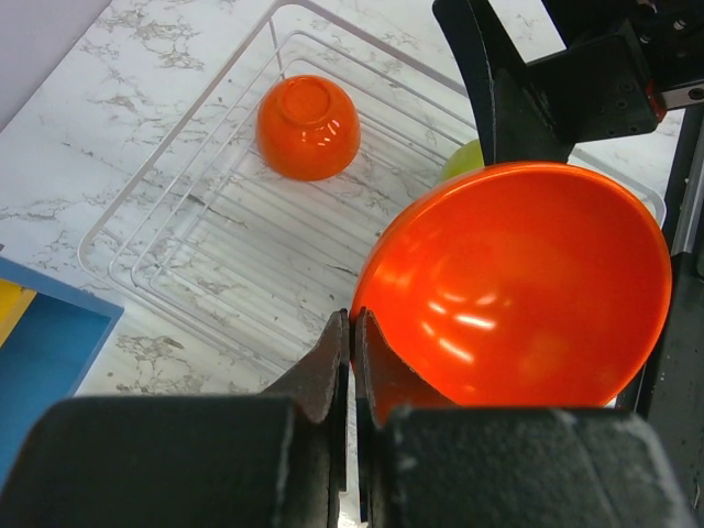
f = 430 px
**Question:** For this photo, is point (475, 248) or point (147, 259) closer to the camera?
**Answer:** point (475, 248)

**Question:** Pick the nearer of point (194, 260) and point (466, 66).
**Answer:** point (466, 66)

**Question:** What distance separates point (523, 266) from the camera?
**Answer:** 6.9 inches

